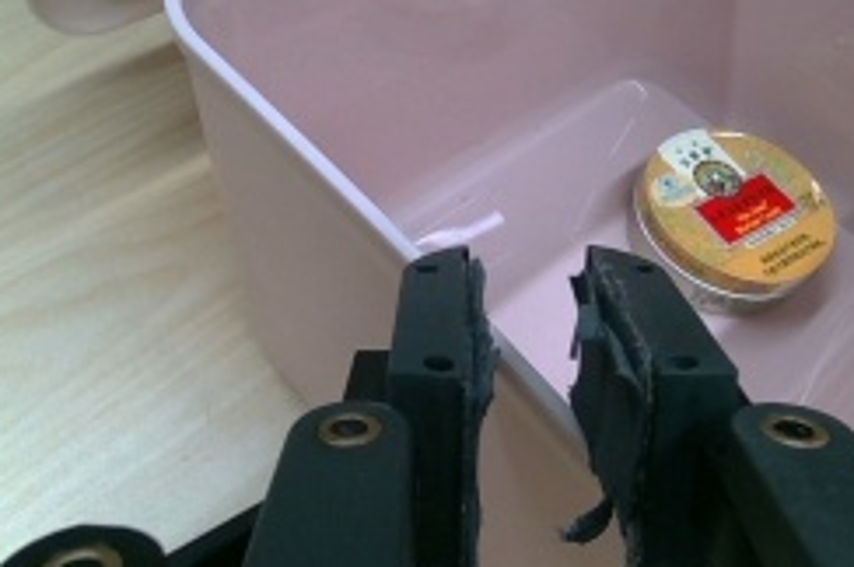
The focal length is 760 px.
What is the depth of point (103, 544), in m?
0.060
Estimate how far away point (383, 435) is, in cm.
7.0
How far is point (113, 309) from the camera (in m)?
0.241
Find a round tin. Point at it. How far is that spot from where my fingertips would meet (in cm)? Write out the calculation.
Where the fingertips would meet: pixel (529, 327), depth: about 11.4 cm
Round tin: pixel (736, 218), depth: about 25.9 cm
Ahead = object depth - fingertip depth = 25.9 - 11.4 = 14.5 cm
Right of the fingertips: about 8.3 cm
Down from the fingertips: about -2.7 cm
Distance = sqrt(ahead^2 + right^2 + down^2) = sqrt(14.5^2 + 8.3^2 + (-2.7)^2) = 16.9 cm
